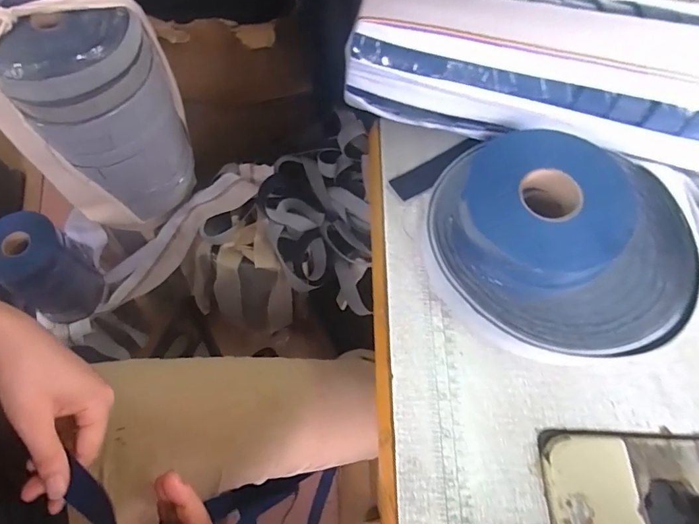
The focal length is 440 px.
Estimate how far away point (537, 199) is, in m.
0.294
